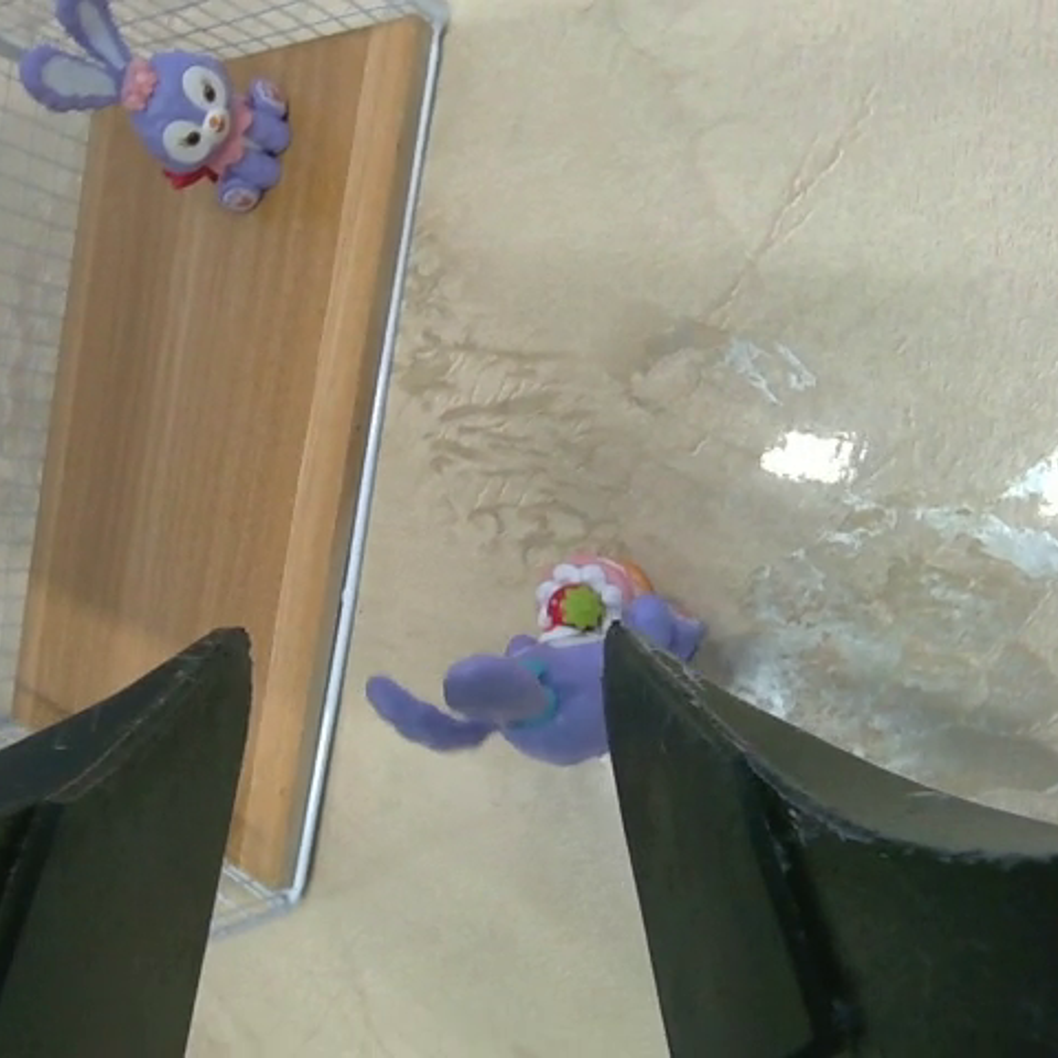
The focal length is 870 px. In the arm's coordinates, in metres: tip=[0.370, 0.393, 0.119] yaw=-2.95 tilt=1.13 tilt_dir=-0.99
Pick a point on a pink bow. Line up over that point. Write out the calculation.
Pink bow: at (234, 153)
Going straight down, the gripper lands at: (574, 646)
Offset right in the picture ≈ -0.126 m
Offset up in the picture ≈ 0.164 m
Picture right, in the arm's axes = (cos(yaw), sin(yaw)) = (cos(-2.95), sin(-2.95)) = (-0.982, -0.190)
Picture up, in the arm's axes = (-sin(yaw), cos(yaw)) = (0.190, -0.982)
Move = offset right × picture right + offset up × picture up = -0.126 × (-0.982, -0.190) + 0.164 × (0.190, -0.982) = (0.155, -0.137) m
Target = tip + move = (0.370, 0.393) + (0.155, -0.137) = (0.525, 0.256) m
Length of the move = √(0.155² + (-0.137)²) = 0.207 m
Lined up before the move (within 0.02 m)? 0.207 ≥ 0.02, so no
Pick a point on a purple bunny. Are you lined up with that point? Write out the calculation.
Purple bunny: at (556, 684)
Going straight down, the gripper lands at: (574, 646)
Offset right in the picture ≈ -0.003 m
Offset up in the picture ≈ -0.008 m
Picture right, in the arm's axes = (cos(yaw), sin(yaw)) = (cos(-2.95), sin(-2.95)) = (-0.982, -0.190)
Picture up, in the arm's axes = (-sin(yaw), cos(yaw)) = (0.190, -0.982)
Move = offset right × picture right + offset up × picture up = -0.003 × (-0.982, -0.190) + (-0.008) × (0.190, -0.982) = (0.001, 0.008) m
Target = tip + move = (0.370, 0.393) + (0.001, 0.008) = (0.371, 0.401) m
Length of the move = √(0.001² + 0.008²) = 0.008 m
Lined up (within 0.02 m)? 0.008 < 0.02, so yes
